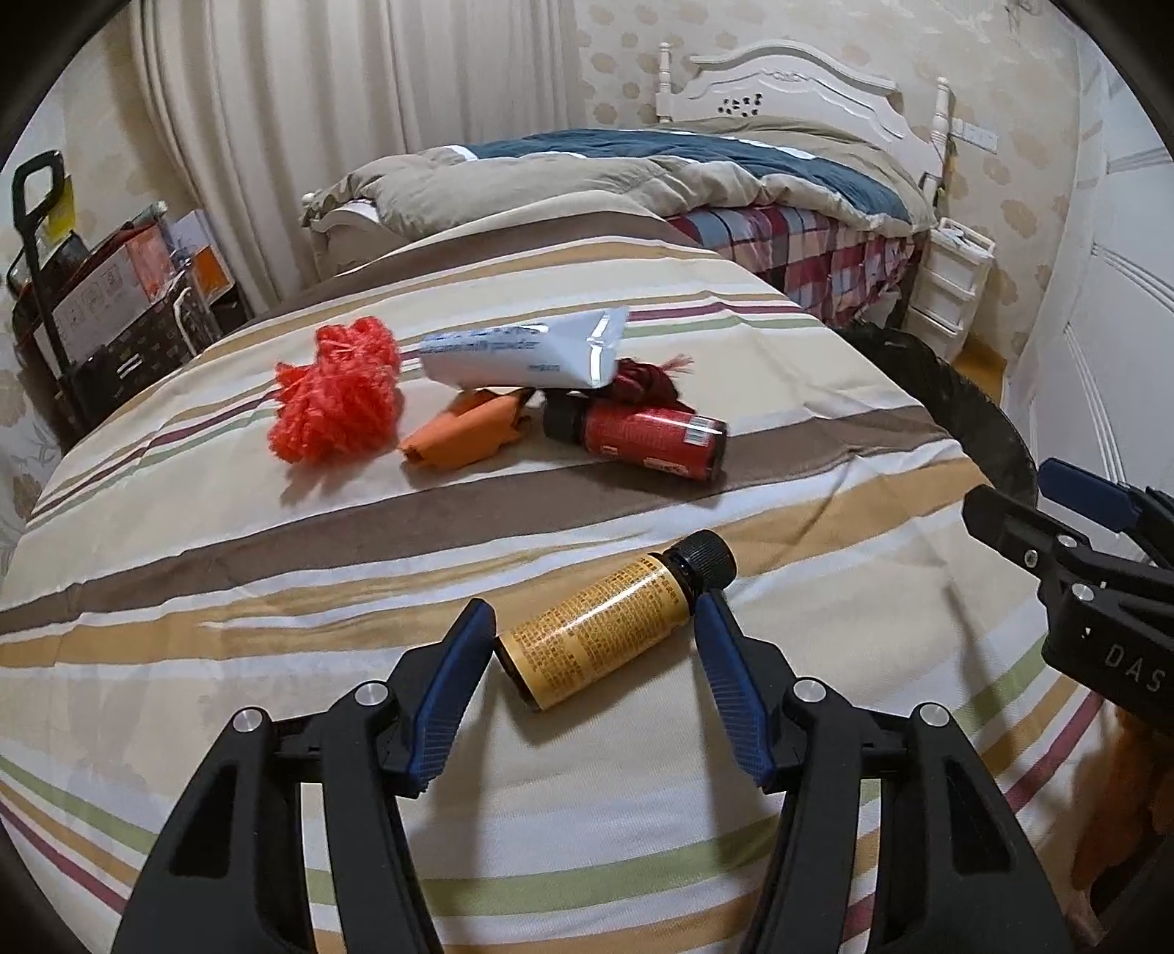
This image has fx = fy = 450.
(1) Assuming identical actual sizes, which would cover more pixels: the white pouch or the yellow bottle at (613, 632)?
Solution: The yellow bottle.
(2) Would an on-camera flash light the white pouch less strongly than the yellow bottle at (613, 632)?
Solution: Yes.
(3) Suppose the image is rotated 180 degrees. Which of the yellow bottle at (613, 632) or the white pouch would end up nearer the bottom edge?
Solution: The white pouch.
